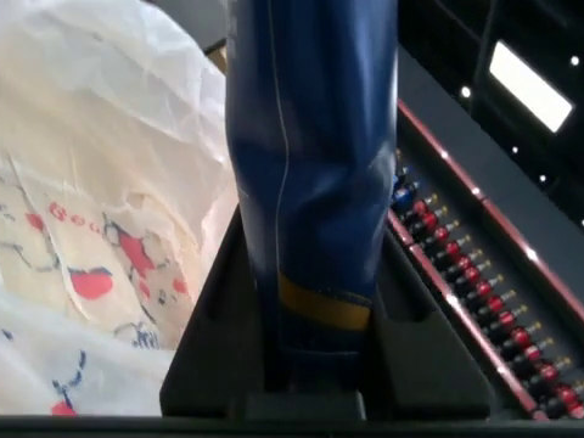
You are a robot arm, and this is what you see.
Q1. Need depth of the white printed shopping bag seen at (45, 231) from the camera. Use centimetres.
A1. about 26.2 centimetres

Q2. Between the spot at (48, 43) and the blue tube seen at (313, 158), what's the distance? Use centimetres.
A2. about 30.0 centimetres

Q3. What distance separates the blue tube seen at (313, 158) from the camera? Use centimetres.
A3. about 5.9 centimetres

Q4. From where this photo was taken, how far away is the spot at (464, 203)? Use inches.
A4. about 87.1 inches

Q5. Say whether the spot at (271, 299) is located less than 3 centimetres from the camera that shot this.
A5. no

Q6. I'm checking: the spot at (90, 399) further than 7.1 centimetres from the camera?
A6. yes

